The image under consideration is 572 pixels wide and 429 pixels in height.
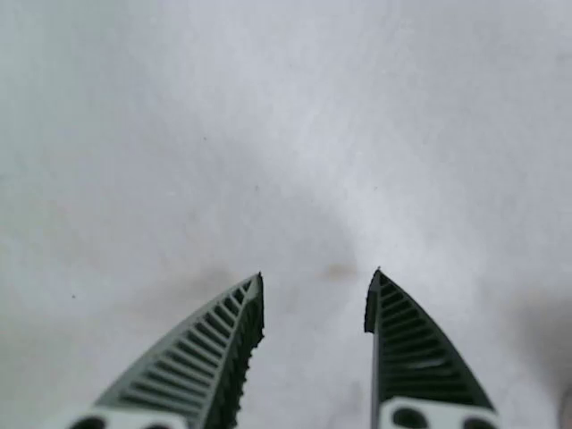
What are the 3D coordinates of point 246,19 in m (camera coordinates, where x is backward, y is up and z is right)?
(-0.141, 0.068, -0.014)

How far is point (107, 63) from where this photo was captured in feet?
0.450

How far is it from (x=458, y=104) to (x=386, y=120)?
1.07 inches

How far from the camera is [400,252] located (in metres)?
0.147

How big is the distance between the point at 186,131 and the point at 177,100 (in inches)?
0.43

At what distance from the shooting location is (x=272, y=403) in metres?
0.142

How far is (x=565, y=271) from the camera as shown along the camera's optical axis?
150mm

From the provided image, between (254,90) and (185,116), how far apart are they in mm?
26

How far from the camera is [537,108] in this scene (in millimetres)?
149

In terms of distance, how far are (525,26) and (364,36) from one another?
61mm

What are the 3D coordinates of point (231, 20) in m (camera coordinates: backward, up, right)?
(-0.140, 0.068, -0.019)

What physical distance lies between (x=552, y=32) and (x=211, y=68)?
0.414 feet

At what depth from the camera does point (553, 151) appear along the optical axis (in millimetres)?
150

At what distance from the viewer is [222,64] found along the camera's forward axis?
14.0cm

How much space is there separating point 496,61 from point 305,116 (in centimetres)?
7.3

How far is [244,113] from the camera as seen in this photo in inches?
5.56

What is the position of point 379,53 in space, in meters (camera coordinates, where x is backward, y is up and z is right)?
(-0.145, 0.058, 0.033)

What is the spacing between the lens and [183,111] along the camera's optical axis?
139mm
